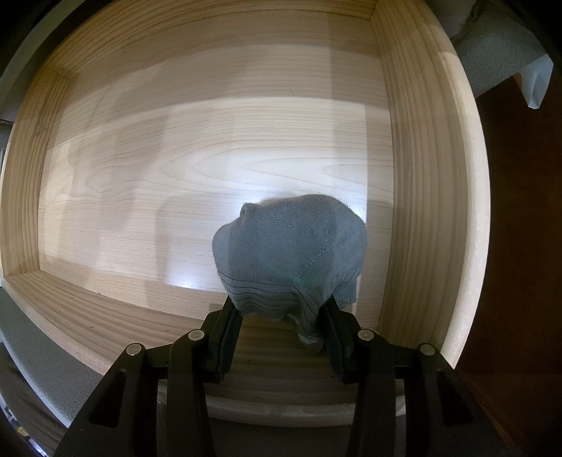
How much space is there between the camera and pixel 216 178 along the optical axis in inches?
5.17

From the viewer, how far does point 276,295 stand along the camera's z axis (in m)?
0.092

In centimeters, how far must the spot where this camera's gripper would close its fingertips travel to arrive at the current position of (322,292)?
4.4

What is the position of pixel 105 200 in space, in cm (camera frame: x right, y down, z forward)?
(-14.3, -3.1, 13.6)

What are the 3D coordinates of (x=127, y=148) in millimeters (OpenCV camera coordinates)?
(-119, -71, 131)

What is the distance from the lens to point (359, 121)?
0.123m

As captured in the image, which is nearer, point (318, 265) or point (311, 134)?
point (318, 265)

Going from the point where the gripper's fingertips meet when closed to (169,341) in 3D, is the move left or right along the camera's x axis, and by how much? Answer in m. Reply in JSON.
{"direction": "left", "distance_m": 0.074}

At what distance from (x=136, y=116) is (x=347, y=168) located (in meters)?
0.169

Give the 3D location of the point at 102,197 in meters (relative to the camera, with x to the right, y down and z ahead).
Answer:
(-0.147, -0.034, 0.136)

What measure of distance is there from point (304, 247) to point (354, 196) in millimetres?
65

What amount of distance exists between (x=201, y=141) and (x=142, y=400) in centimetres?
14.5

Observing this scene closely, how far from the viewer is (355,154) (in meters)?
0.126

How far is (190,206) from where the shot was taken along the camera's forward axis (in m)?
0.134

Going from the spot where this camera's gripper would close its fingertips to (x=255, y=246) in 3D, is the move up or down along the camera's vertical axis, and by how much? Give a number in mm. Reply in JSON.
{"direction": "up", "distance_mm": 33}

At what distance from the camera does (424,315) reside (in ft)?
0.289

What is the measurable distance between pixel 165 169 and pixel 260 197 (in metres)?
0.072

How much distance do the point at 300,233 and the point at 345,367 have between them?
55mm

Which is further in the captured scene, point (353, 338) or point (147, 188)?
point (147, 188)

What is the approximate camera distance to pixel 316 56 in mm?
118

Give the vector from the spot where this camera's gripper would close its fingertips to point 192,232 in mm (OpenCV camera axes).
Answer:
(-57, -40, 7)

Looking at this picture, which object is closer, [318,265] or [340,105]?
[318,265]

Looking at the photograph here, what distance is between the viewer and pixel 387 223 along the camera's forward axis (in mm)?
131

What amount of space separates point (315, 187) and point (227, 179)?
0.182 ft

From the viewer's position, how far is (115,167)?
133mm
